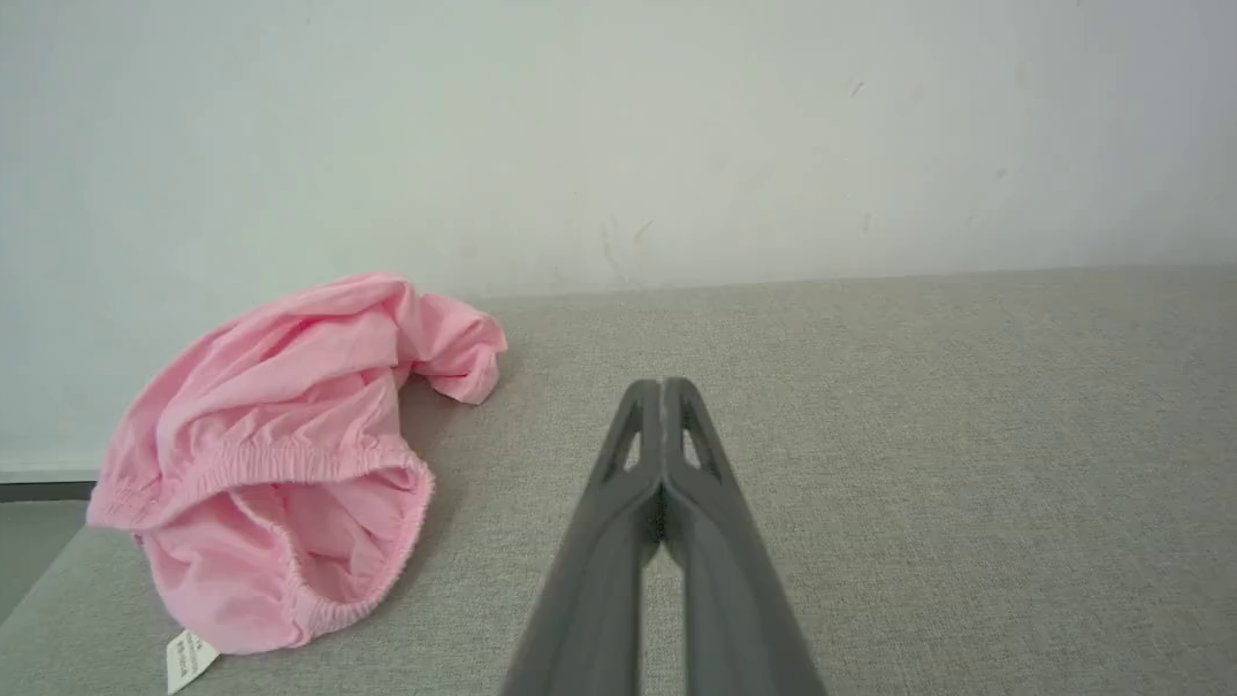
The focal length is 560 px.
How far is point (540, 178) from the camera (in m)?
0.55
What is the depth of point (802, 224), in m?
0.58
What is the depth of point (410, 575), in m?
0.24
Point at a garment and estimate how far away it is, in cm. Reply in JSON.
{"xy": [281, 467], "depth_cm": 23.2}
